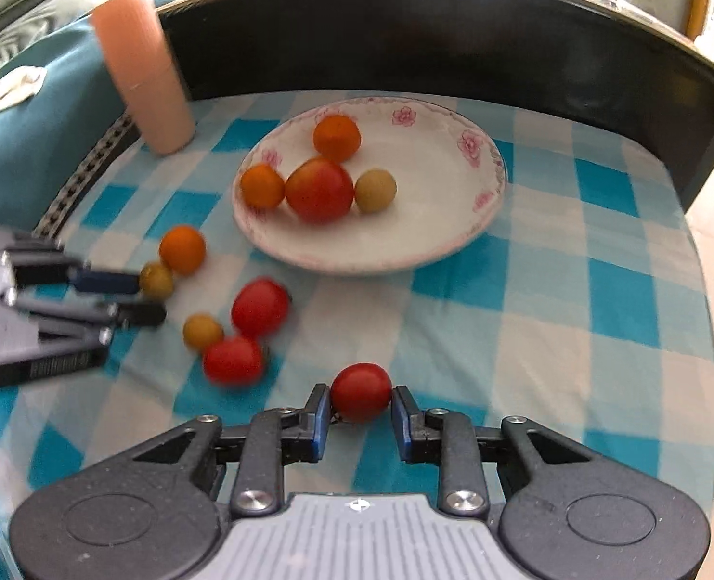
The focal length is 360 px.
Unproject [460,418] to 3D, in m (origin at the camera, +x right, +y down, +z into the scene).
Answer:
(0.029, 0.036, 0.093)

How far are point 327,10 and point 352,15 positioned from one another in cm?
2.4

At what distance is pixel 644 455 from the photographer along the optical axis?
13.4 cm

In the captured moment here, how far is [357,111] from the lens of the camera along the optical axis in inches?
11.01

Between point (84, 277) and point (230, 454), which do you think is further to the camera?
point (84, 277)

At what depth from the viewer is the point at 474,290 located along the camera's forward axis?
20.6 centimetres

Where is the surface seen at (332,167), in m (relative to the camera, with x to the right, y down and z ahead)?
(-0.015, -0.077, 0.215)

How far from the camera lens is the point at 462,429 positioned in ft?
0.281

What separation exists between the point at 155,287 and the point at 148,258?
0.053 m

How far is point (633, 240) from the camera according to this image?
0.686 feet

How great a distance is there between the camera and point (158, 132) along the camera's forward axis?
0.303 m

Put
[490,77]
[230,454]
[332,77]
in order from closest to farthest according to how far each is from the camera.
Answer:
1. [230,454]
2. [490,77]
3. [332,77]

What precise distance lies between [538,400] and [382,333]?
0.308 ft

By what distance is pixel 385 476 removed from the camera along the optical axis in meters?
0.157

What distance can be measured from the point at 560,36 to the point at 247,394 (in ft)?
1.190

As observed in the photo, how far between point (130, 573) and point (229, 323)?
0.622 ft

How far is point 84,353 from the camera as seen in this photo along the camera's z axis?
0.425 feet

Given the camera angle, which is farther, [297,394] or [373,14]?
[373,14]

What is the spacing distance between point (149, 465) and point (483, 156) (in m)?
0.253

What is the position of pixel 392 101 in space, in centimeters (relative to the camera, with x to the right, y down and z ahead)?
(3.0, -16.0, 27.3)

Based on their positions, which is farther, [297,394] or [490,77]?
[490,77]

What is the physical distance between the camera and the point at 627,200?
0.752 feet

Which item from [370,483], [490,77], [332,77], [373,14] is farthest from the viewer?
[332,77]
